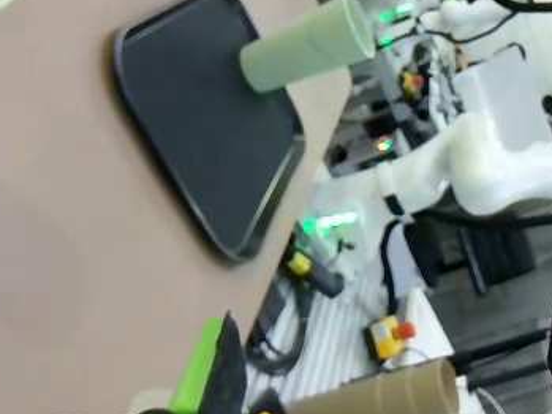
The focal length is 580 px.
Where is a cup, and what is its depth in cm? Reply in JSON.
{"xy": [331, 40], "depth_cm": 68.6}
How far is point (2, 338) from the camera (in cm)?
28.5
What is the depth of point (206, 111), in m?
0.618
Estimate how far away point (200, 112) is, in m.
0.602
